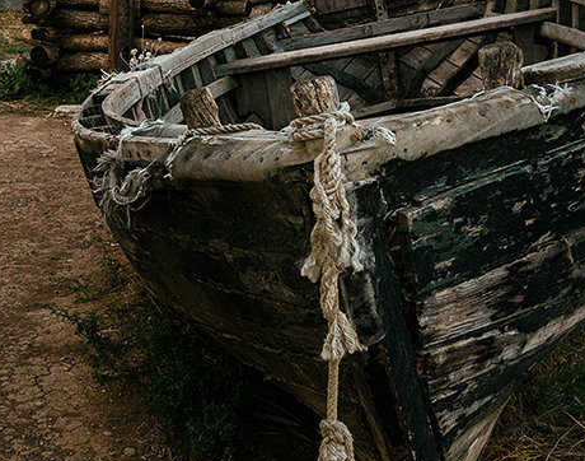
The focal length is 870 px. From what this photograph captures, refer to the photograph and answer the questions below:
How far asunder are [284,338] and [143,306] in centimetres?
164

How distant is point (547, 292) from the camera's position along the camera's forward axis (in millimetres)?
2674

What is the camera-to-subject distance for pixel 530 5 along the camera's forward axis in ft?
18.8

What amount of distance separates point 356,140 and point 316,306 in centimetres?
46

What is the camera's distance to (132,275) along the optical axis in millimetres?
4235

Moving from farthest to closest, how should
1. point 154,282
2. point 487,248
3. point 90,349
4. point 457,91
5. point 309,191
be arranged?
point 457,91
point 90,349
point 154,282
point 487,248
point 309,191

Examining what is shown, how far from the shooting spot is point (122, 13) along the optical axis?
723cm

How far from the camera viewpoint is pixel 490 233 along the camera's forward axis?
2361 mm

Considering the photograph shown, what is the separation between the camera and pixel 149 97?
142 inches

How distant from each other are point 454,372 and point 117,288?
2100 mm

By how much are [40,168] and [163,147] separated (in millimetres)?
3906

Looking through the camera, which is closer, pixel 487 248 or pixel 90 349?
pixel 487 248

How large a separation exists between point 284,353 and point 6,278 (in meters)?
2.23

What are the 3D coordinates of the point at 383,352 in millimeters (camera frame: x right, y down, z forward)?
(217, 293, 2191)

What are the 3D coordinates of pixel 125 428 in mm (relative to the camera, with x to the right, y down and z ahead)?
(-591, 694, 3059)

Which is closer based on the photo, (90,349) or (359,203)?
(359,203)

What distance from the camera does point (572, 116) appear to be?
8.26ft

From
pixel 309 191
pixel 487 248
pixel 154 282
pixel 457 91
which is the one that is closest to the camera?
pixel 309 191

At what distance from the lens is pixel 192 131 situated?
2295 mm

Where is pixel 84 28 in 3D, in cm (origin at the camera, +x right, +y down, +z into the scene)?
(-193, -188, 781)

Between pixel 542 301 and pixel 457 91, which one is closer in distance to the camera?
pixel 542 301

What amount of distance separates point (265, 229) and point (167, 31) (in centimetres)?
564

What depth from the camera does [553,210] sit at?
2.56 m
